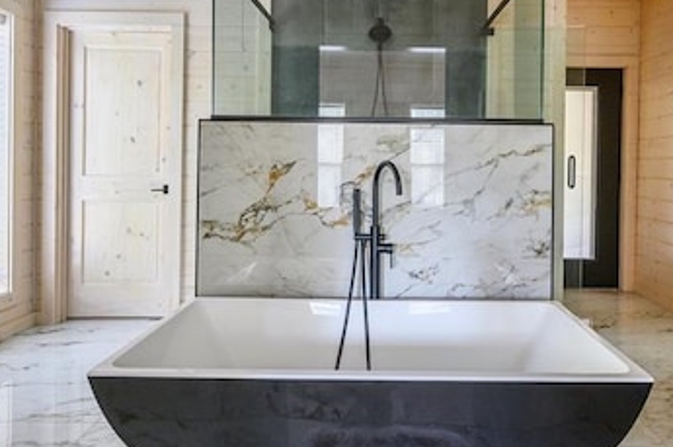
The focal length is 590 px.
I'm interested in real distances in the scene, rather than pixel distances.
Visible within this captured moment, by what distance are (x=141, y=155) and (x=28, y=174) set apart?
0.72 m

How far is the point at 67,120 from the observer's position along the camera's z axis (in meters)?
4.15

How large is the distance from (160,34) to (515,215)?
2833 mm

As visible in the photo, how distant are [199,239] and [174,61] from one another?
1.88m

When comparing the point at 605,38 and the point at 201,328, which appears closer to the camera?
the point at 201,328

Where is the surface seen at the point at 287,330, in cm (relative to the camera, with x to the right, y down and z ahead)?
(-19, 44, 256)

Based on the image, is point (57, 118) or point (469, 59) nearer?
point (469, 59)

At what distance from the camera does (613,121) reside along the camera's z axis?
16.1ft

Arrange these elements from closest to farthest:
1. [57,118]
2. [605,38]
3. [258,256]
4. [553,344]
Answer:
[553,344], [258,256], [57,118], [605,38]

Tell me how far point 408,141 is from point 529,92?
79cm

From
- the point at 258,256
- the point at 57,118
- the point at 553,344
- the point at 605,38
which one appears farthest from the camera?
the point at 605,38

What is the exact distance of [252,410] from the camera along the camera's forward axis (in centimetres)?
162

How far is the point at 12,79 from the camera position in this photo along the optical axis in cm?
384

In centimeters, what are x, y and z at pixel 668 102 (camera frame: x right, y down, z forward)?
(255, -93, 430)

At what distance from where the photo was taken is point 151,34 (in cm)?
411

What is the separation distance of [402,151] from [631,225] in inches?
129

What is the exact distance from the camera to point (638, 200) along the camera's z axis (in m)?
4.89

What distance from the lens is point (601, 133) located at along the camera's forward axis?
491 cm

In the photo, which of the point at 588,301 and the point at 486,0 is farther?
the point at 588,301

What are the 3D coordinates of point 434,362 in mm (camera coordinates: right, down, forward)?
(413, 568, 2500)

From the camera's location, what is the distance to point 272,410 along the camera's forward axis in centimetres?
161

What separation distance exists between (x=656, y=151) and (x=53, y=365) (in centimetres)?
444

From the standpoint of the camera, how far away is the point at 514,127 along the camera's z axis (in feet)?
8.49
